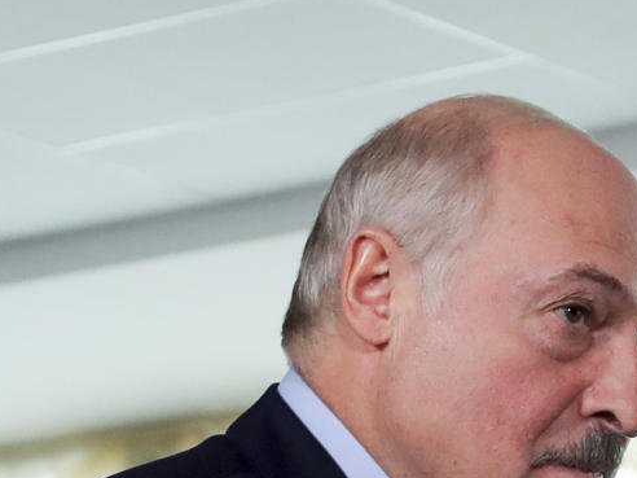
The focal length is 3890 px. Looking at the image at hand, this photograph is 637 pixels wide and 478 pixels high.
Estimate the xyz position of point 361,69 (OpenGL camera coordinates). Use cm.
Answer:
(10, 38, -864)

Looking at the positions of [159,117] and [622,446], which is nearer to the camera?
[622,446]

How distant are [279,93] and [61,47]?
2.51ft

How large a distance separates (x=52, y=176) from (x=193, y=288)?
57.3 inches

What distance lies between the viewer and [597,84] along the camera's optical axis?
8.93 m

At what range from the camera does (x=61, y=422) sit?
1470cm

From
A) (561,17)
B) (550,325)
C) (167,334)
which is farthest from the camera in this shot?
(167,334)

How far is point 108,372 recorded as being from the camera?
522 inches

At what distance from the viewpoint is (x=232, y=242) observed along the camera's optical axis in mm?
10455

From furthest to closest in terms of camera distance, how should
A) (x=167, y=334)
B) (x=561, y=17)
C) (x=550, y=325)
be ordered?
(x=167, y=334) > (x=561, y=17) > (x=550, y=325)

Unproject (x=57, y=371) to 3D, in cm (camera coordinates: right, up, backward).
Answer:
(-88, -44, -1312)

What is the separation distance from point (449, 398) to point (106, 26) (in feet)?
18.6

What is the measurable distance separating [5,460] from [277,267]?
459 centimetres

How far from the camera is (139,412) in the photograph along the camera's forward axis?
14.6 meters

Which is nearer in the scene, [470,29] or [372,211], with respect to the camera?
[372,211]

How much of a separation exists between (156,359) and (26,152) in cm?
345

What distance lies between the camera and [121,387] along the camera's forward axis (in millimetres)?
13704

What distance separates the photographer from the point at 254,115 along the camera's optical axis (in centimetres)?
918

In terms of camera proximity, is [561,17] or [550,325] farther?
[561,17]

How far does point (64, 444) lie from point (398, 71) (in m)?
6.65

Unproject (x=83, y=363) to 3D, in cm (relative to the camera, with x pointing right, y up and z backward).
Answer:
(-78, -41, -1296)

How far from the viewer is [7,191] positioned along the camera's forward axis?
33.3 feet

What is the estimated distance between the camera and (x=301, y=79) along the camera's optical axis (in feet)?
28.7
